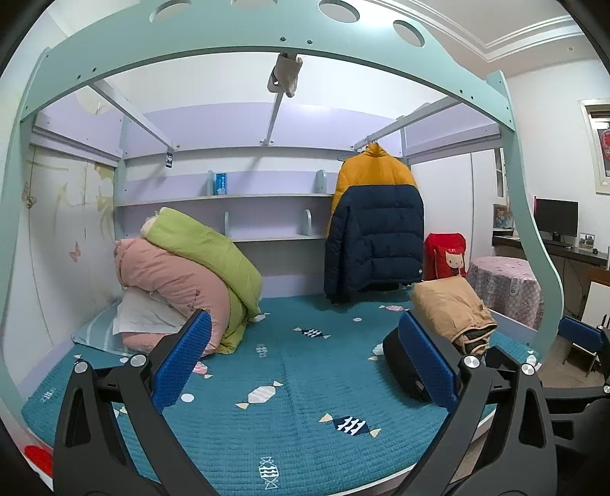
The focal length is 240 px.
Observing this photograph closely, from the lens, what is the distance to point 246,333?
102.2 cm

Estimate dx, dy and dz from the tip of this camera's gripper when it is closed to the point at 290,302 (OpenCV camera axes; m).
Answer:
(-0.086, 0.299, 1.280)

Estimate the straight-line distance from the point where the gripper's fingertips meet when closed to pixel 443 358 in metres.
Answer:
0.08

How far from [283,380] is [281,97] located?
0.97 m

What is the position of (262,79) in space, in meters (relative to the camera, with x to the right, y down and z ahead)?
(-0.277, -1.099, 1.236)

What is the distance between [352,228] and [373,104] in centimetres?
100.5

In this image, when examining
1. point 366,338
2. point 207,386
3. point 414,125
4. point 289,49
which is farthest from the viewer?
point 414,125

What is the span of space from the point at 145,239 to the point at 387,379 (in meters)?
1.07

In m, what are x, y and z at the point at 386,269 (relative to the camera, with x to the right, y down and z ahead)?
(0.443, 0.115, 1.208)

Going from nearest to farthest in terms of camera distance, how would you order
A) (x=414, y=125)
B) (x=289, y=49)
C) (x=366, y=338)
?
(x=289, y=49) < (x=366, y=338) < (x=414, y=125)

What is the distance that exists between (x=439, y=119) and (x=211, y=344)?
1623mm

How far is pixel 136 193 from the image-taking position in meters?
1.20

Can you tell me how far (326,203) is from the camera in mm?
1432

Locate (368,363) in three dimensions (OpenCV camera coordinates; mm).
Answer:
(239, 431, 774)

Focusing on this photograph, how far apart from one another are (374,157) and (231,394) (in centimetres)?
126.7

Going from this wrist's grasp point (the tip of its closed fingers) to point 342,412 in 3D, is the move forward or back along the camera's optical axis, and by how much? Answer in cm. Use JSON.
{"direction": "forward", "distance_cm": 41.5}

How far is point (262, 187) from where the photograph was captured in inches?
53.99

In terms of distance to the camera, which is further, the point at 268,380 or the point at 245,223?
the point at 245,223

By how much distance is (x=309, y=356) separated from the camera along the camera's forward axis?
848 mm

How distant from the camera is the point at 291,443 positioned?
437 millimetres

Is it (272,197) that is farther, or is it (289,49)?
(272,197)

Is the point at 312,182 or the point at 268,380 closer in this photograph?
the point at 268,380

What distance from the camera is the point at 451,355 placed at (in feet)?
0.26

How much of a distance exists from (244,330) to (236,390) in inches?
16.55

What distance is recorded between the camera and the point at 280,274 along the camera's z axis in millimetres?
1469

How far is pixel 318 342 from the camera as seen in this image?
0.95 meters

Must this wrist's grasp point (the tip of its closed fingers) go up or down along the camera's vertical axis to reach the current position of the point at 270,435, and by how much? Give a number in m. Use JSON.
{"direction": "down", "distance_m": 0.453}
